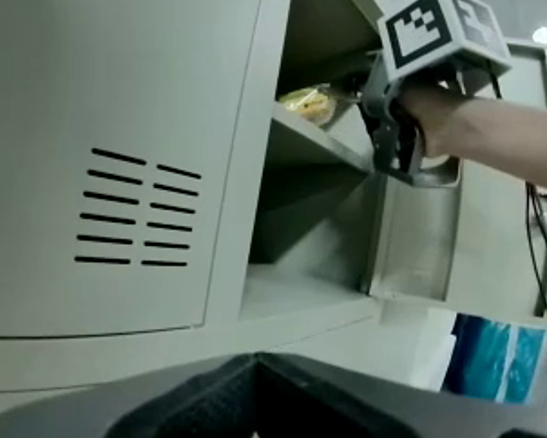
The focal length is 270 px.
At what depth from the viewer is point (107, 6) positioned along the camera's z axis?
0.353ft

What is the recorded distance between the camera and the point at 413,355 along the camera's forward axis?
0.397m

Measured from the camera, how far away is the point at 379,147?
25.5cm

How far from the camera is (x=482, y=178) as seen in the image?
12.92 inches

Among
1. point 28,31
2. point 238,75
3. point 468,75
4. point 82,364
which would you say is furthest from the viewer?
point 468,75

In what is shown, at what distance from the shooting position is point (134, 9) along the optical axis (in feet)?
0.389

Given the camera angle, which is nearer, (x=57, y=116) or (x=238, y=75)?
(x=57, y=116)

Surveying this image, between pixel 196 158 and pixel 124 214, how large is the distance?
0.179ft

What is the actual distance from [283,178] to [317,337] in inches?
14.35

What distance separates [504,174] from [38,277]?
1.604 feet

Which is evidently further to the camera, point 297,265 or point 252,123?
point 297,265

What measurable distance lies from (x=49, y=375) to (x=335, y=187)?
464 mm

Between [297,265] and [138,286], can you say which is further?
[297,265]

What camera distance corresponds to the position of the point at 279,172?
57.9cm

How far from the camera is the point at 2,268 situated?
0.088 meters

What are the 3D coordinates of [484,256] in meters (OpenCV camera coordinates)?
(0.283, 0.048, 0.319)

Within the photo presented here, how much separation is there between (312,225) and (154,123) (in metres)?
0.404

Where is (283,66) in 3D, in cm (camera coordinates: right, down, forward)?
(2.6, -33.7, 55.8)

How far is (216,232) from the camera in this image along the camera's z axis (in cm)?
17.4

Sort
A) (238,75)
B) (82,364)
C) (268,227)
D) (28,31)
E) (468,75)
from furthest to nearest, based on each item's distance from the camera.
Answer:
(268,227)
(468,75)
(238,75)
(82,364)
(28,31)

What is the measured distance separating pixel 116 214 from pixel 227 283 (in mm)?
89

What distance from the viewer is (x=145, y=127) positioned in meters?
0.134

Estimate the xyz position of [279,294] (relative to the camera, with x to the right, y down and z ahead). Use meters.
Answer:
(0.008, 0.089, 0.316)
